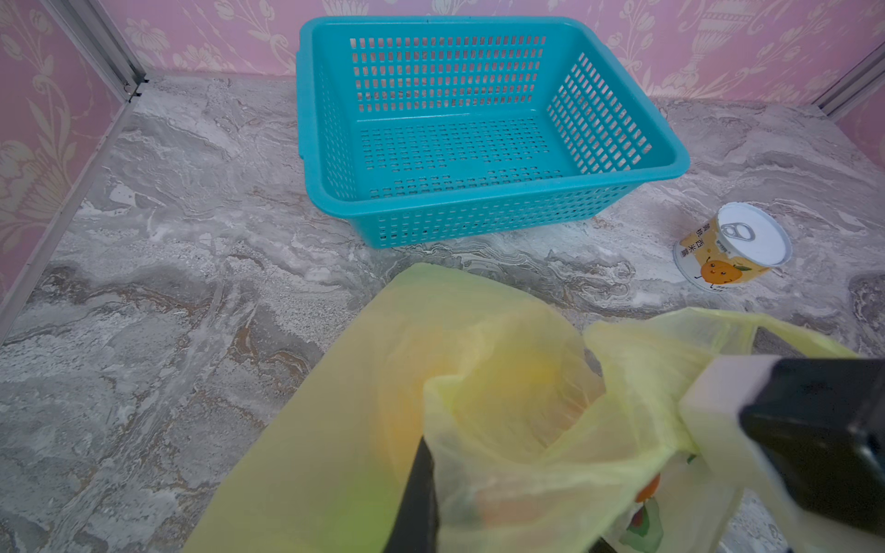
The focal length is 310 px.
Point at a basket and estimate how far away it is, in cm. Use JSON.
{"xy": [479, 224], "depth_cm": 32.6}
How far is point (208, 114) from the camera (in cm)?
40.4
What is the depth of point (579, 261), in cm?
35.8
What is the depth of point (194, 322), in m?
0.28
